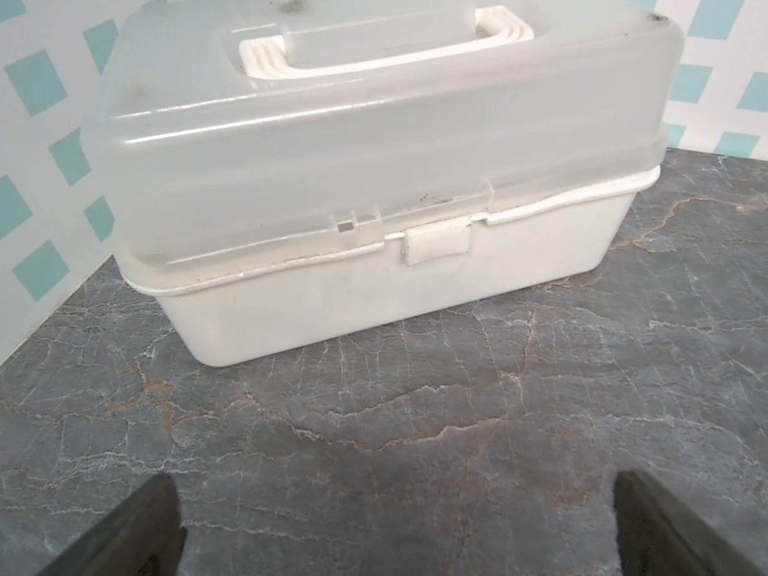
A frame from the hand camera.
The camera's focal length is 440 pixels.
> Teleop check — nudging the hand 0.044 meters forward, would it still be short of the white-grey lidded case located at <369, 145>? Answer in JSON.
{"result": true}
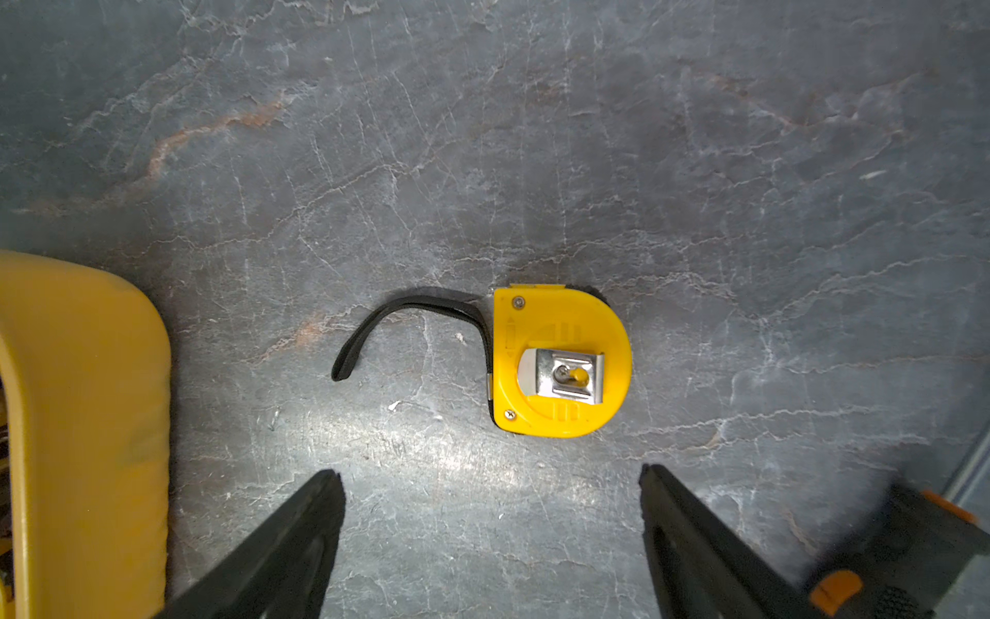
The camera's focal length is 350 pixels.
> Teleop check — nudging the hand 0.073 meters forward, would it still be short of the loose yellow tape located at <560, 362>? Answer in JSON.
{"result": false}
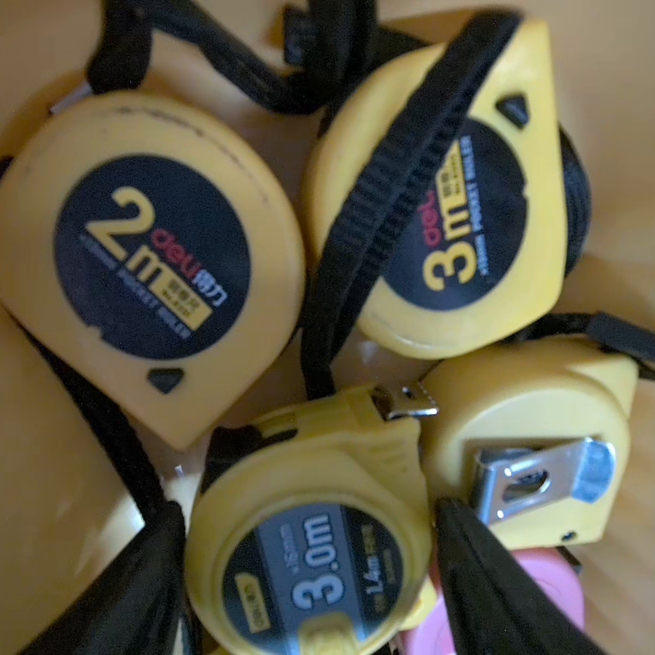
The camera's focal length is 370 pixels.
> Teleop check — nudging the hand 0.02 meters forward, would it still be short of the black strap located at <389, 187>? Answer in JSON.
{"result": false}
